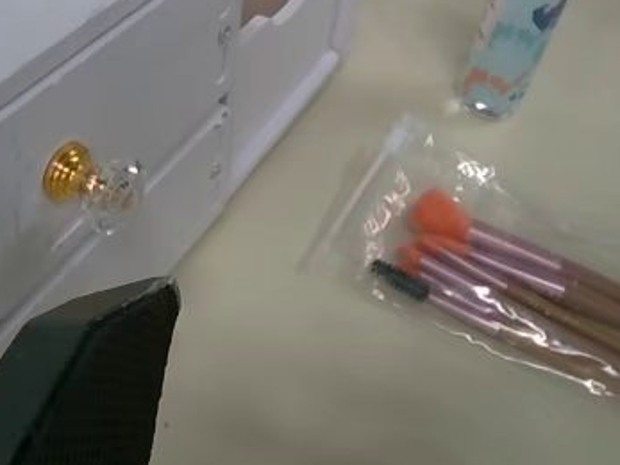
the point at [2, 363] vs the point at [118, 177] farther	the point at [118, 177]
the point at [81, 127] vs the point at [427, 363] farther	the point at [427, 363]
the point at [479, 337] vs the point at [456, 176] farther	the point at [456, 176]
